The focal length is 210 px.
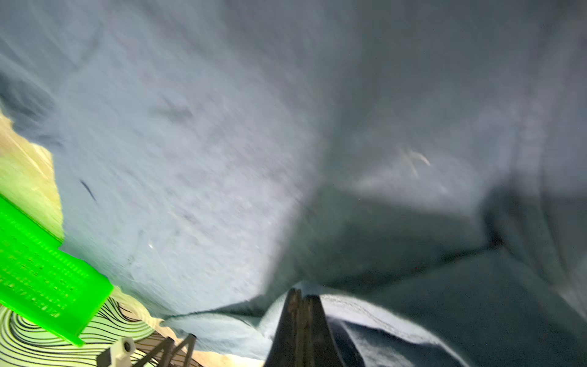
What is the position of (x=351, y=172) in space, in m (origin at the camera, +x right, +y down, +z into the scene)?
(0.024, -0.004, 0.094)

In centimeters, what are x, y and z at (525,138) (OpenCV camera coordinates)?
(7.0, -1.3, 6.3)

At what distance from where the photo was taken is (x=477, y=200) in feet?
0.267

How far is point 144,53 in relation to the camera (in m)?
0.089

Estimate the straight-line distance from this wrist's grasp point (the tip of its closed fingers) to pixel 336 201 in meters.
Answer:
0.047

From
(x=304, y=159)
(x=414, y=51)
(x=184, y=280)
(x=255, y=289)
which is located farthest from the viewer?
(x=184, y=280)

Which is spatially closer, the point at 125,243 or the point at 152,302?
the point at 125,243

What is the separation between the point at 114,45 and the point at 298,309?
0.133 meters

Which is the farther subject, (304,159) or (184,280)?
(184,280)

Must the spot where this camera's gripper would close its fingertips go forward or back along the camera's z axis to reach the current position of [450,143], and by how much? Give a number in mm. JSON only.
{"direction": "back", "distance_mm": 22}

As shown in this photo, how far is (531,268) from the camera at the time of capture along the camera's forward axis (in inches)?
3.50

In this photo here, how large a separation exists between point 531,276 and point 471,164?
63mm

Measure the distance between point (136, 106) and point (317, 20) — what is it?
0.336 feet

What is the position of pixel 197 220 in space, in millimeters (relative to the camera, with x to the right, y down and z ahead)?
(-74, 26, 151)

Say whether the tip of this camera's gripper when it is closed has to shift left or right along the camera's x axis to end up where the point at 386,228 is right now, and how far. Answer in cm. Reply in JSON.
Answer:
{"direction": "right", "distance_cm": 4.4}

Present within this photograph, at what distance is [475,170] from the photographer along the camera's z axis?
75 mm

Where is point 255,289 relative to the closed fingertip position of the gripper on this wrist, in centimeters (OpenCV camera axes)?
(-4.0, 4.1, 9.4)

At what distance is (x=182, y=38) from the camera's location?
8.0 cm

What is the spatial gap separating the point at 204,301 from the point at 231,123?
0.841 ft

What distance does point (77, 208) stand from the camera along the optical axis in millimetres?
242

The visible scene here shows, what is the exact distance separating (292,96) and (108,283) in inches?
23.44

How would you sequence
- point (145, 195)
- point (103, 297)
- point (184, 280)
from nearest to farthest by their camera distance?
1. point (145, 195)
2. point (184, 280)
3. point (103, 297)

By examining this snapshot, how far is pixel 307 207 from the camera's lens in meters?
0.113

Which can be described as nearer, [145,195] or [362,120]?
[362,120]

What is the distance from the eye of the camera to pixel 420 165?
81 mm

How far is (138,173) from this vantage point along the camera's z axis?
0.477ft

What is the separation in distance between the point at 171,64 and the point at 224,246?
11.9cm
